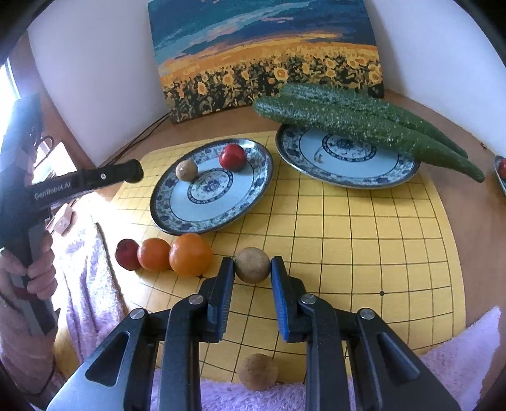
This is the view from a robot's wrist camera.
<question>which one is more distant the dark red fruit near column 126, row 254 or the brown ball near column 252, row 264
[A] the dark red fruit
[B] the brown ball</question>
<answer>[A]</answer>
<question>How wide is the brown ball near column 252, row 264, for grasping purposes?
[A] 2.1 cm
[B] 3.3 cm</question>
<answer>[A]</answer>
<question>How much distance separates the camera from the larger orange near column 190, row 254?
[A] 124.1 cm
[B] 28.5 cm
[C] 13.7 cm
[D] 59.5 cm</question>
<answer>[C]</answer>
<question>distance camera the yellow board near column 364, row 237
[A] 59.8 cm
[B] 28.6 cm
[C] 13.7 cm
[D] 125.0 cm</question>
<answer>[C]</answer>
